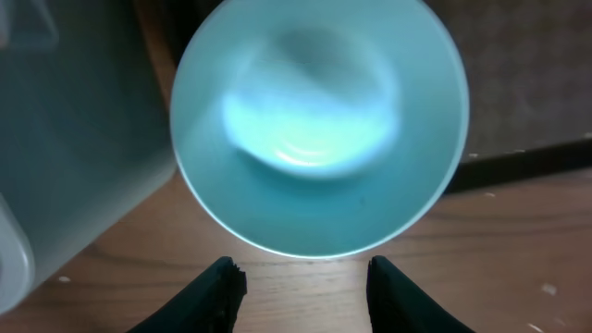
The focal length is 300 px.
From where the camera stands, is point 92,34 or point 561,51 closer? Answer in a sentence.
Comparing how far point 92,34 and point 561,51 are from the camera, the nearer is point 92,34.

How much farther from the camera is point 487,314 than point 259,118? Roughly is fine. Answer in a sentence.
Seen from the camera, point 487,314 lies further off than point 259,118 by about 62 mm.

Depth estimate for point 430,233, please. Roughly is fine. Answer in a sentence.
In camera coordinates, point 430,233 has a depth of 196 mm.

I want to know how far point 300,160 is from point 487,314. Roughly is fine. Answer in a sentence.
The direct distance between point 300,160 and point 487,314 works out to 189 mm.

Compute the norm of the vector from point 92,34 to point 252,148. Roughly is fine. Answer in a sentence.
From point 92,34 to point 252,148 it is 85 mm.

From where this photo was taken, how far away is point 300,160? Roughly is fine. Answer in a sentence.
Point 300,160 appears at a camera distance of 172 mm.

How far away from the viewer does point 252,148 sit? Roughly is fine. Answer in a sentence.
Seen from the camera, point 252,148 lies at a depth of 167 mm.

